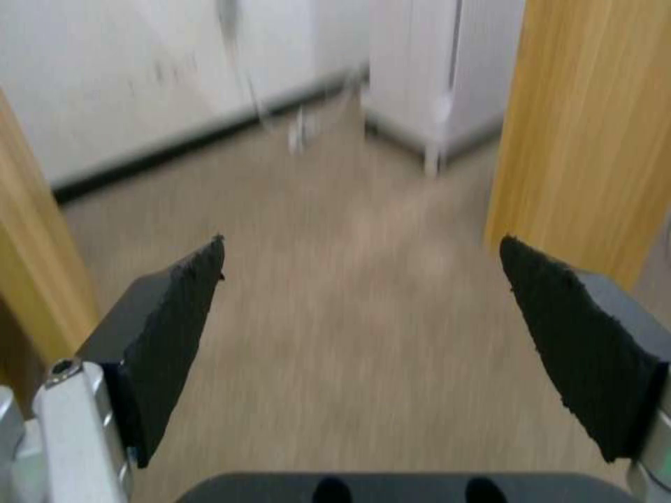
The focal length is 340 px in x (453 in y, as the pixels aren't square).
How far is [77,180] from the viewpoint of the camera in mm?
910

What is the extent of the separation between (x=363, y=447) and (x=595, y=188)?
469mm

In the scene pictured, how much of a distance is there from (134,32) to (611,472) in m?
1.177

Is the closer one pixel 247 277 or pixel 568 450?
pixel 568 450

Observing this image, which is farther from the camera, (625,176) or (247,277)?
(247,277)

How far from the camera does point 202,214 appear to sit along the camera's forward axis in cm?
83.7

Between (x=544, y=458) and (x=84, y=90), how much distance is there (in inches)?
44.24

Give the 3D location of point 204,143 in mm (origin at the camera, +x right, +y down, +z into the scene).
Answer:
(-429, -253, 1084)

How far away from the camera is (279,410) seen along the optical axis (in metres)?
0.485

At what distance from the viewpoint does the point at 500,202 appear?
2.104 ft

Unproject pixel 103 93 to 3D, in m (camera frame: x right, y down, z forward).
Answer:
(-0.616, -0.304, 0.881)

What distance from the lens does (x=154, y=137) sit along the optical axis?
99.0cm

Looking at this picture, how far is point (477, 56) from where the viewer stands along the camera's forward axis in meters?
0.810

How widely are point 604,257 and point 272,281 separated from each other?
582 mm

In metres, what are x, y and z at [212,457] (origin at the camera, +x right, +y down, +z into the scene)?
(-0.168, 0.210, 0.447)

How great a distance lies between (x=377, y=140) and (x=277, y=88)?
39.0 cm

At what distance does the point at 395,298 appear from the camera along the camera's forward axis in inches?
24.15

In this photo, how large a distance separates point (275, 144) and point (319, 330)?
25.12 inches

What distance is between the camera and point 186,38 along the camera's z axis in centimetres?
95.4

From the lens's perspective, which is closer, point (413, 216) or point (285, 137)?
point (413, 216)

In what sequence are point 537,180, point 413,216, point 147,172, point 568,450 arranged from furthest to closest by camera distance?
point 147,172, point 413,216, point 537,180, point 568,450

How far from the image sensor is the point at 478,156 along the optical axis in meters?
0.945

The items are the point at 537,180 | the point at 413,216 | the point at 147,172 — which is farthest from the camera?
the point at 147,172
